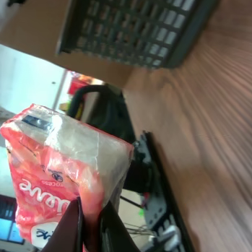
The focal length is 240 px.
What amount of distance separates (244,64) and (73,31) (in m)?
0.31

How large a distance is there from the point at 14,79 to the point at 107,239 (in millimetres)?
2589

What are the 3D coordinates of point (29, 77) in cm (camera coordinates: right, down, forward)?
(-100.3, -50.6, 232.6)

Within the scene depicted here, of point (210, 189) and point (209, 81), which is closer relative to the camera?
point (210, 189)

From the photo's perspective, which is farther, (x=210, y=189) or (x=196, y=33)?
(x=196, y=33)

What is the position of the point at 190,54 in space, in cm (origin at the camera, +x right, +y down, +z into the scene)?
(13.7, -15.6, 53.5)

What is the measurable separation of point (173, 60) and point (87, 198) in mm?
525

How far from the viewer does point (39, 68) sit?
228.9 centimetres

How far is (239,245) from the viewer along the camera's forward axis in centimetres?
29.4

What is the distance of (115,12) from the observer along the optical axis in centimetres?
46.9

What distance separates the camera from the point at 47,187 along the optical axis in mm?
94

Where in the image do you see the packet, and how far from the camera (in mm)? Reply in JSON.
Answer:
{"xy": [56, 172], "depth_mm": 87}

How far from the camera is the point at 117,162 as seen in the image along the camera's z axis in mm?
87

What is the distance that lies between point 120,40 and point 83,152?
1.523ft

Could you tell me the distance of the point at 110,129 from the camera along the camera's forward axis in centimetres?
197.1

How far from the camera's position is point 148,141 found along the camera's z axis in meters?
0.56

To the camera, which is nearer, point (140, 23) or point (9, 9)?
point (9, 9)

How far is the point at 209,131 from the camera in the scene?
403 mm
